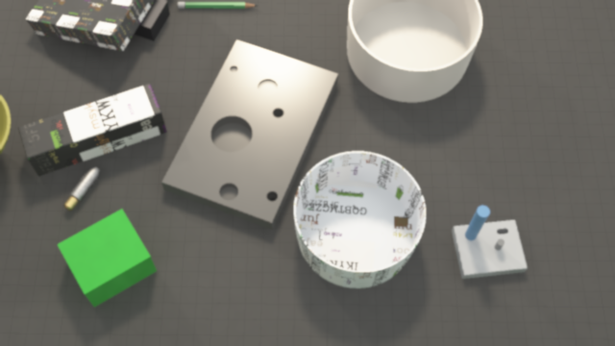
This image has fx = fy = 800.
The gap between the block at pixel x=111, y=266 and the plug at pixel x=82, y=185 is 4.5cm.
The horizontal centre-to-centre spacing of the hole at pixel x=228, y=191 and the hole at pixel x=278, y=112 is 10.9cm.
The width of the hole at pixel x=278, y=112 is 1.3cm.
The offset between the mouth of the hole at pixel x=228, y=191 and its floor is 0.9cm.
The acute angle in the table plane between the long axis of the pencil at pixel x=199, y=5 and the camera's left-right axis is 0°.
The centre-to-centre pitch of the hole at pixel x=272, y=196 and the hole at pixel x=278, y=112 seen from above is 10.2cm.
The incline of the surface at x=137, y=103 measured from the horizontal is 0°.
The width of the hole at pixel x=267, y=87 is 2.3cm.
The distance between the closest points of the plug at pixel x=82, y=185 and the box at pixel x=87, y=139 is 1.5cm.
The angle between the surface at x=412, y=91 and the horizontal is 87°.
